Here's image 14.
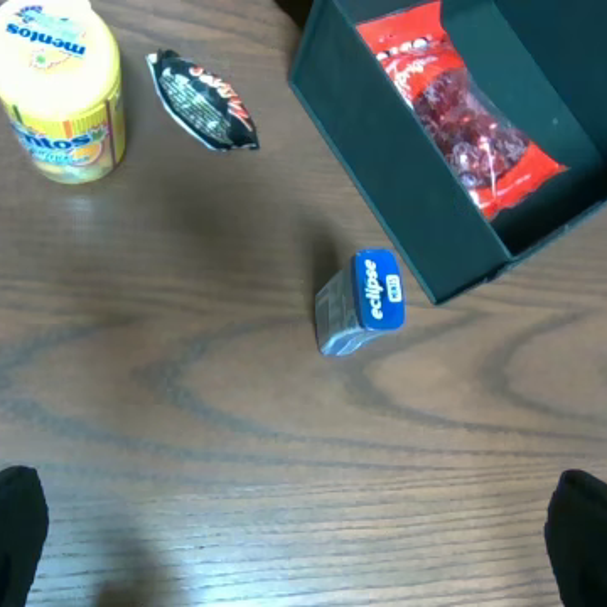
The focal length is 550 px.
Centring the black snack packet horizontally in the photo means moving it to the right.
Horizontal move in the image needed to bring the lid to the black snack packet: right.
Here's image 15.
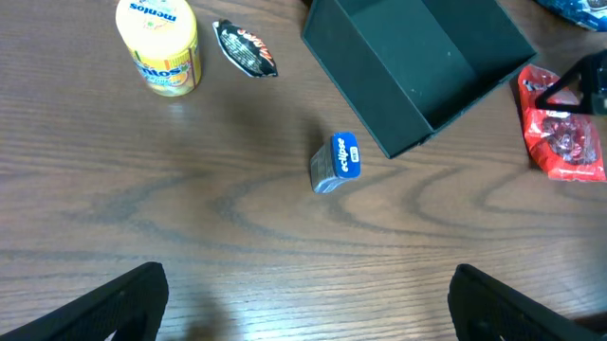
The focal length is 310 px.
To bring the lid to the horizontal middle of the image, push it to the right.
